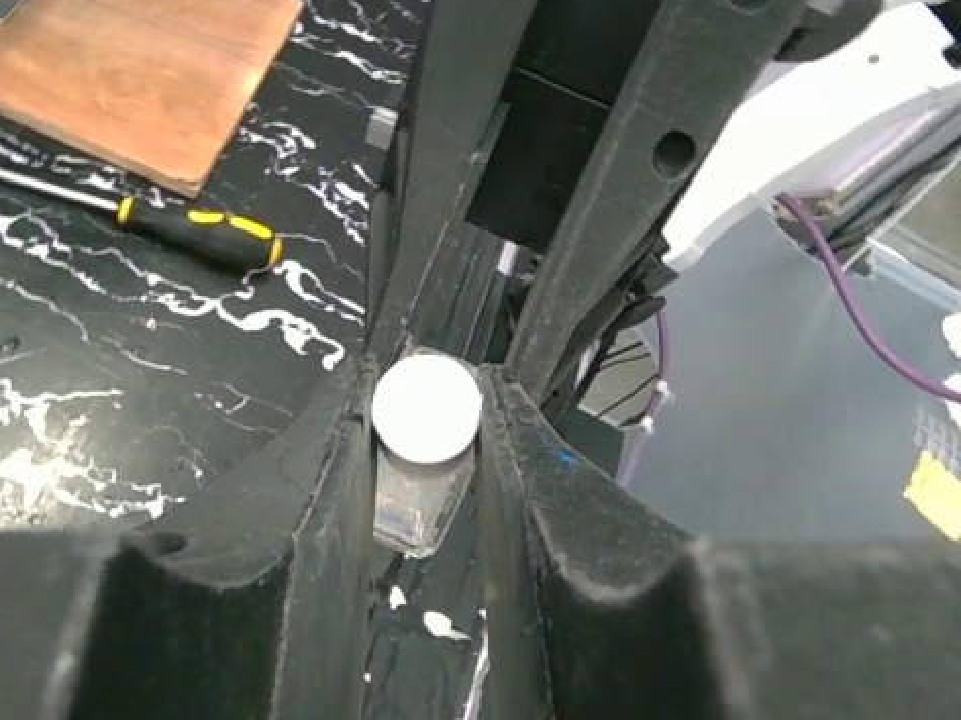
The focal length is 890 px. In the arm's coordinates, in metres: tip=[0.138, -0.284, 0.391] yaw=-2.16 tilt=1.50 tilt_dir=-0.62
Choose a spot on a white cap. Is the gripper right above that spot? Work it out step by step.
White cap: pixel (427, 400)
Spot straight below the gripper: (138, 717)
Offset right in the image ≈ -0.006 m (measured in the arm's xy plane; from this camera angle, the point appears right of the landing spot)
Offset up in the image ≈ -0.014 m (measured in the arm's xy plane; from this camera angle, the point appears above the landing spot)
Image right, in the arm's axes = (cos(yaw), sin(yaw)) = (cos(-2.16), sin(-2.16)) = (-0.556, -0.831)
Image up, in the arm's axes = (-sin(yaw), cos(yaw)) = (0.831, -0.556)
Move = offset right × image right + offset up × image up = -0.006 × (-0.556, -0.831) + (-0.014) × (0.831, -0.556) = (-0.008, 0.013) m
Goal = tip + move = (0.138, -0.284) + (-0.008, 0.013) = (0.130, -0.271) m
Distance to move = √((-0.008)² + 0.013²) = 0.015 m
Lined up (within 0.02 m)? 0.015 < 0.02, so yes
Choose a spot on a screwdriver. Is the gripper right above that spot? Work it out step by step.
Screwdriver: pixel (217, 233)
Spot straight below the gripper: (138, 717)
Offset right in the image ≈ -0.008 m (measured in the arm's xy plane; from this camera angle, the point appears right of the landing spot)
Offset up in the image ≈ 0.276 m
Image right, in the arm's axes = (cos(yaw), sin(yaw)) = (cos(-2.16), sin(-2.16)) = (-0.556, -0.831)
Image up, in the arm's axes = (-sin(yaw), cos(yaw)) = (0.831, -0.556)
Move = offset right × image right + offset up × image up = -0.008 × (-0.556, -0.831) + 0.276 × (0.831, -0.556) = (0.234, -0.147) m
Goal = tip + move = (0.138, -0.284) + (0.234, -0.147) = (0.372, -0.431) m
Distance to move = √(0.234² + (-0.147)²) = 0.276 m
Lined up (within 0.02 m)? 0.276 ≥ 0.02, so no
